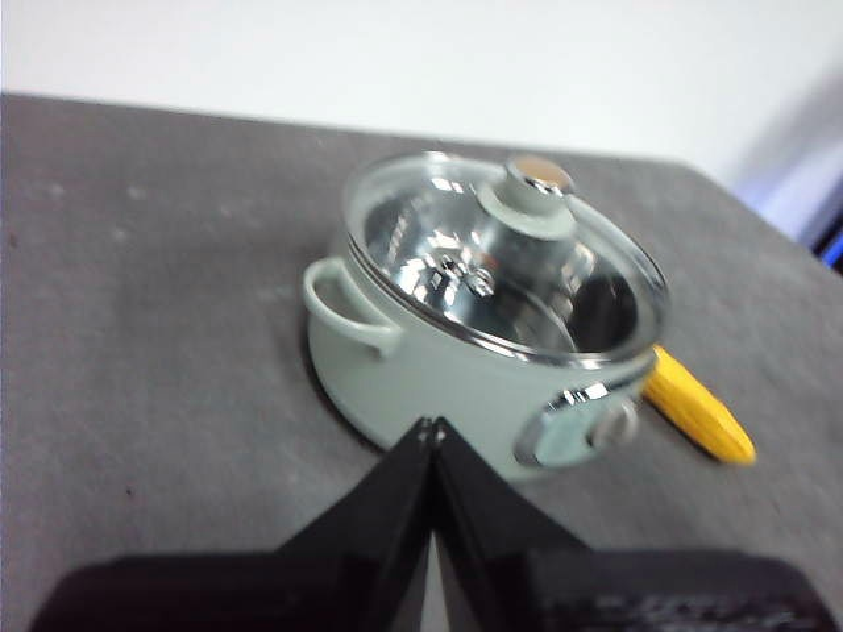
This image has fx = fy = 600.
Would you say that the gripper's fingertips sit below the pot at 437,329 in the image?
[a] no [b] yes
b

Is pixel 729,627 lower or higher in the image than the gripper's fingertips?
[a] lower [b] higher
a

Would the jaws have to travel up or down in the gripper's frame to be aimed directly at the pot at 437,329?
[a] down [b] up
a

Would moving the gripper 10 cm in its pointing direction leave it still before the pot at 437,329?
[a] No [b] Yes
b

